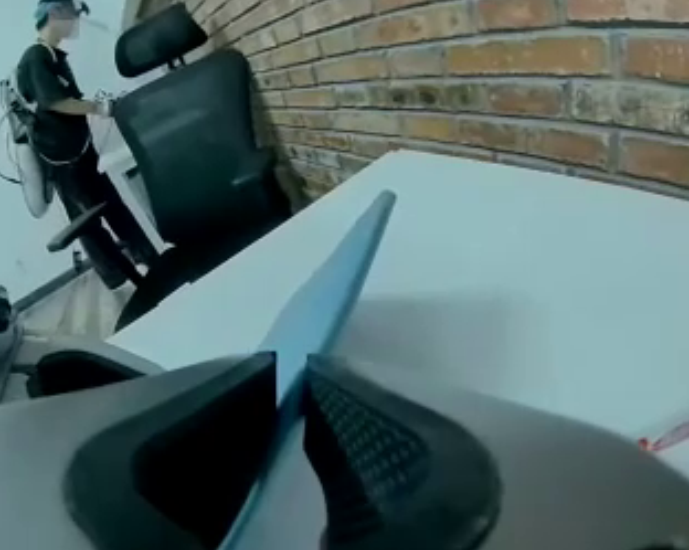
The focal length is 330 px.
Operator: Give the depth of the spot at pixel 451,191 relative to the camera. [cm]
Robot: That's 35.5 cm.
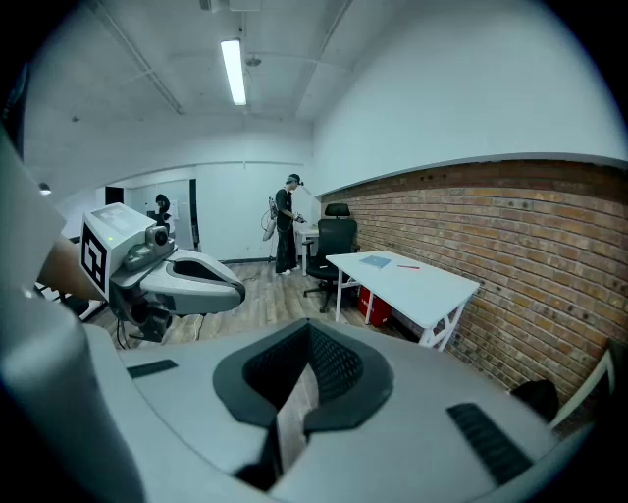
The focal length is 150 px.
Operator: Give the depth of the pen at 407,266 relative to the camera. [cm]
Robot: That's 84.6 cm.
